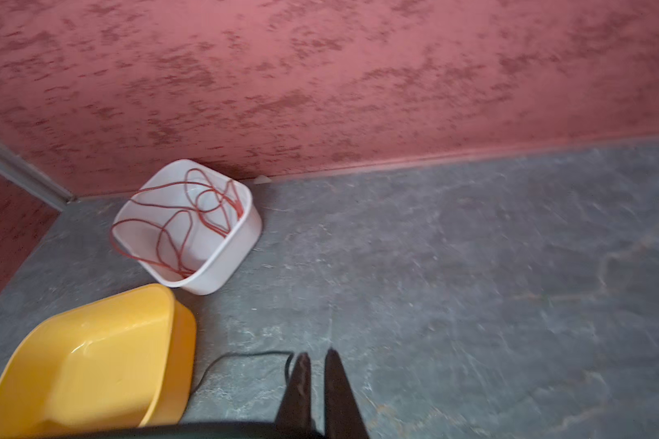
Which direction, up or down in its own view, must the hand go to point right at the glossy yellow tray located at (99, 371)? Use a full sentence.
Per the wrist feed, pointing the jaws at the glossy yellow tray needs a move down.
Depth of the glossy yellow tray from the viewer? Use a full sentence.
The z-distance from the camera to the glossy yellow tray is 378 millimetres.
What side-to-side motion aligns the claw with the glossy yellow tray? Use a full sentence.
Relative to the jaws, the side-to-side position of the glossy yellow tray is 292 millimetres left.
